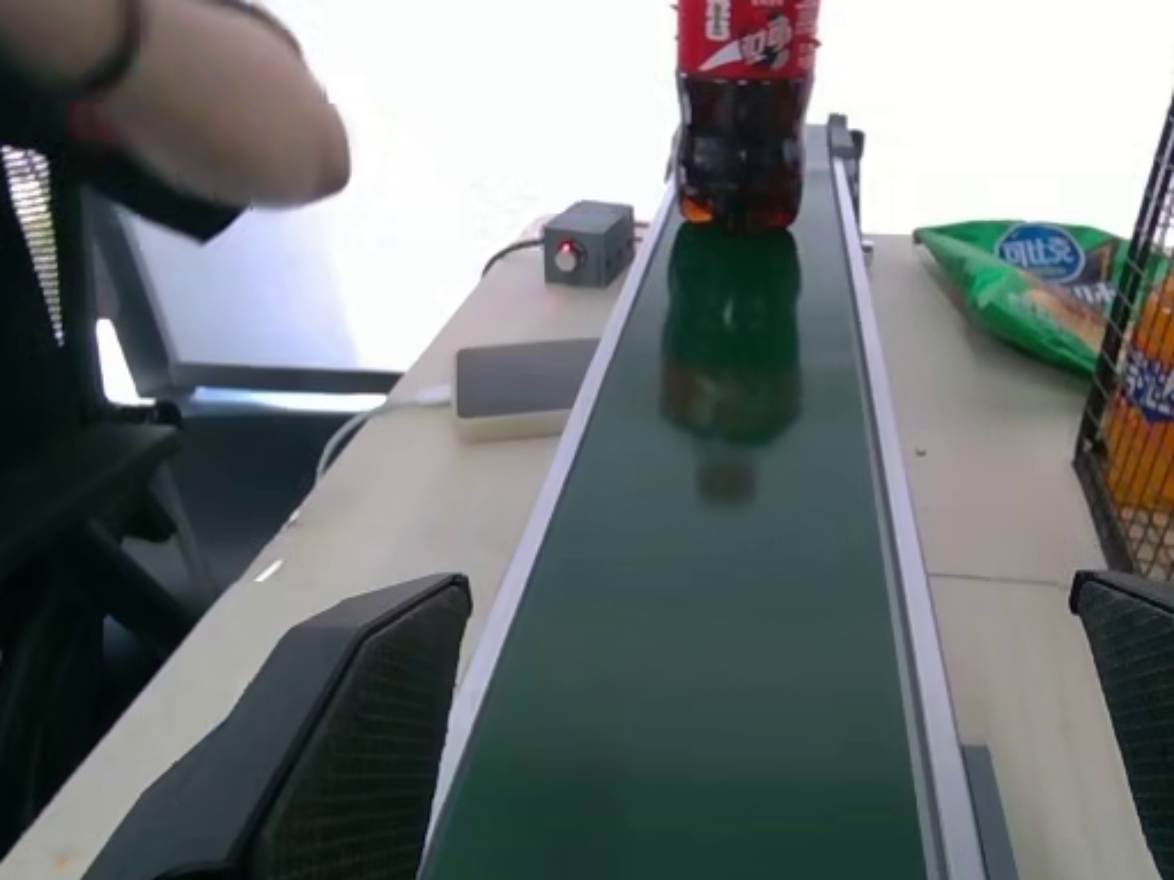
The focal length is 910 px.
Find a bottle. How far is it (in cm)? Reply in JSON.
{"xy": [745, 81], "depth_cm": 37.6}
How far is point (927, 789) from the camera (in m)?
0.160
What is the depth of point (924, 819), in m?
0.155
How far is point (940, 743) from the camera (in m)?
0.169
